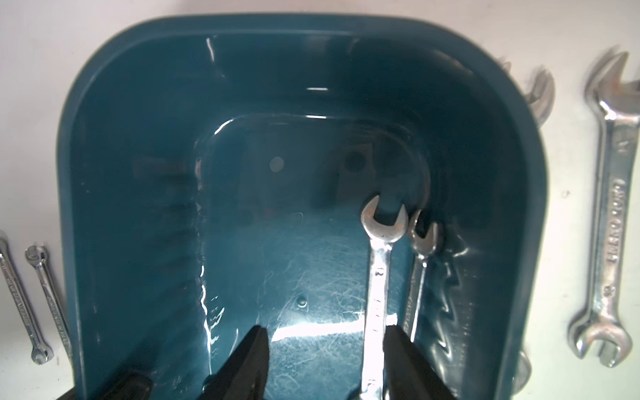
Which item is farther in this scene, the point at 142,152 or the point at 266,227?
the point at 266,227

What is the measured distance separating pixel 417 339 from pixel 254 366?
0.104 metres

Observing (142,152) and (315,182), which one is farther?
(315,182)

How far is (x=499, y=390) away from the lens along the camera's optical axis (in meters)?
0.081

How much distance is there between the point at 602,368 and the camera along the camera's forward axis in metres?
0.133

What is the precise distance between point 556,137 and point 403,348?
13.0 centimetres

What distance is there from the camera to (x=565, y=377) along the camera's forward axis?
5.38 inches

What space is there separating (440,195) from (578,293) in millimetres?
96

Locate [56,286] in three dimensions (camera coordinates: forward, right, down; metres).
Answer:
(0.181, -0.201, 0.062)

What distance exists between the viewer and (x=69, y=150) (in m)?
0.083

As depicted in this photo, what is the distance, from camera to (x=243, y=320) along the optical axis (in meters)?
0.154

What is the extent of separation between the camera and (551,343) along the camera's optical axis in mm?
135

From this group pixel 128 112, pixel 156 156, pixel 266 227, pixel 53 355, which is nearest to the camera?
pixel 128 112

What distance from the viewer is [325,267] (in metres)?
0.144

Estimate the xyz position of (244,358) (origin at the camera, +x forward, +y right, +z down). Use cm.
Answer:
(7.4, -2.4, 4.6)

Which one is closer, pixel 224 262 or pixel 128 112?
pixel 128 112

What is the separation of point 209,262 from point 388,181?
0.119 m

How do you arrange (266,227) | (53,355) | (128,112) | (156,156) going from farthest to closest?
(53,355), (266,227), (156,156), (128,112)

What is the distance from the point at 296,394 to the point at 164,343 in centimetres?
9.1

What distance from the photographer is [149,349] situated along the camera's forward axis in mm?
116

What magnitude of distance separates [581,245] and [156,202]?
226 mm

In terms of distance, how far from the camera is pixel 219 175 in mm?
143

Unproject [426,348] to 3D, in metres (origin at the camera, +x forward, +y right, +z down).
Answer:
(0.132, 0.060, 0.078)
